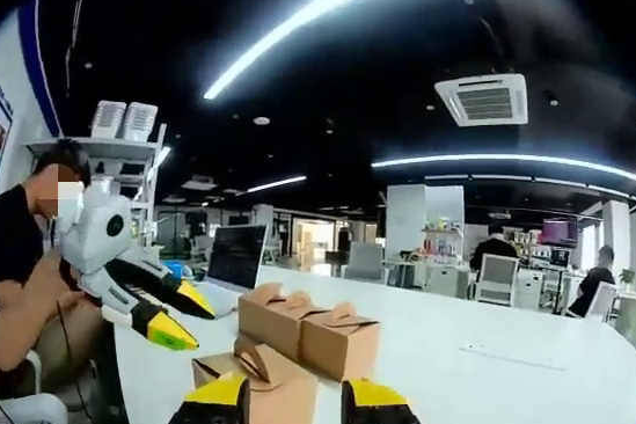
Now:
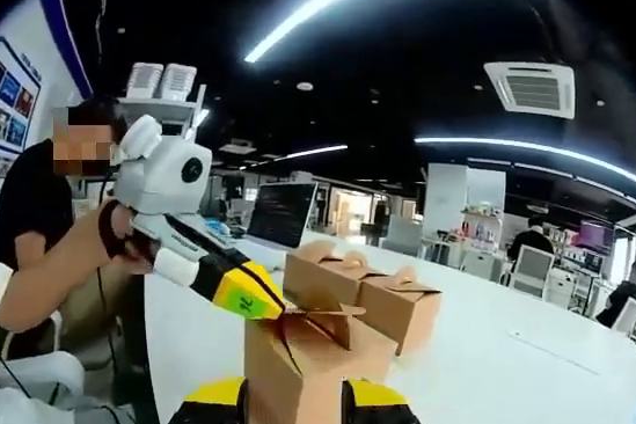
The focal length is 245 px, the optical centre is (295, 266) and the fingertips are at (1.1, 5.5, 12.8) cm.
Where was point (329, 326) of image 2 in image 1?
[258, 366]
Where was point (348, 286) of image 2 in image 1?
[289, 326]
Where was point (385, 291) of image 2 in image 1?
[322, 328]
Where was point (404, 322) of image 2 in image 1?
[342, 356]
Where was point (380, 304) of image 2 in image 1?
[319, 340]
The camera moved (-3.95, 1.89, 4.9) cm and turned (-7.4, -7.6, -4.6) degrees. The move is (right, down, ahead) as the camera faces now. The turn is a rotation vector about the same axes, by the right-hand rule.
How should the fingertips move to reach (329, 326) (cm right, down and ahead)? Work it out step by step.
Match in image 1: (258, 366)
Lens distortion: too large to triangulate
Depth by eye ≈ 18.3 cm
Right of the camera = (x - centre x) · depth / focal length = (329 - 295) · 18.3 / 245 = 2.5 cm
Down from the camera = (y - centre y) · depth / focal length = (326 - 266) · 18.3 / 245 = 4.5 cm
Offset = (right, down, depth) - fingertips = (2.5, 4.5, 18.3) - (1.1, 5.5, 12.8) = (1.4, -1.0, 5.5) cm
Between the fingers? no
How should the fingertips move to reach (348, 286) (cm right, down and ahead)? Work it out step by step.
Match in image 1: (289, 326)
Lens distortion: small
Without the rotation = (289, 326) rotated by (7.4, 7.6, 4.6) degrees = (318, 294)
Disparity in x = 318 - 348 = -30 px
Pixels from centre = 318 - 295 = 23 px
Depth = (focal length · move right - pixels from centre · move ahead) / disparity = (245 · (-3.95) - 23 · 4.9) / (-30) = (-967.75 - 112.7) / (-30) = -1080.45 / (-30) = 36.0 cm
Right of the camera ≈ 7.9 cm
Down from the camera ≈ 3.1 cm
Offset = (right, down, depth) - fingertips = (7.9, 3.1, 36.0) - (1.1, 5.5, 12.8) = (6.8, -2.4, 23.2) cm
Between the fingers? no
